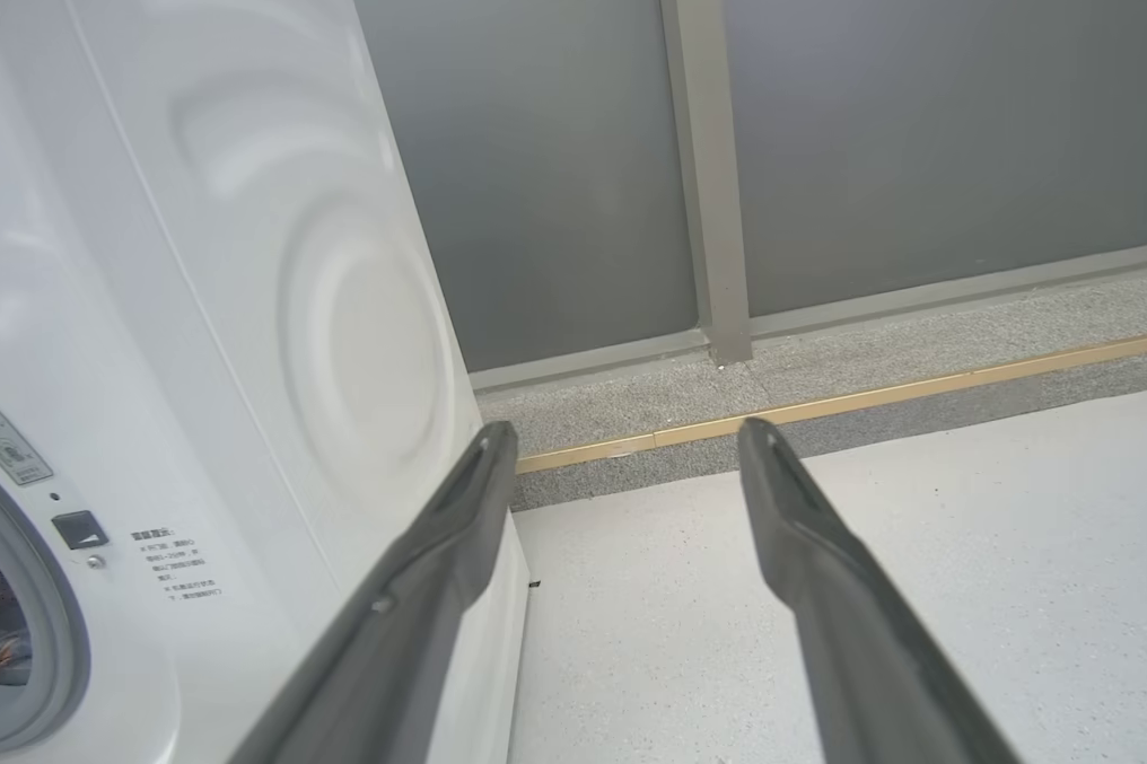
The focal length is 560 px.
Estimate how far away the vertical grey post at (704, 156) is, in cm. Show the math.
Physical size ≈ 11.3 cm
Edges: (679, 159), (734, 153)
Apparent size = √((734 - 679)² + (159 - 153)²) = 55 px
Depth = focal length × physical size / apparent size = 560 × 11.3 / 55 = 115.1 cm
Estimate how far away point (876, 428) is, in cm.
111.2
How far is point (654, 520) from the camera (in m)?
1.023
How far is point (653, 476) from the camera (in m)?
1.106
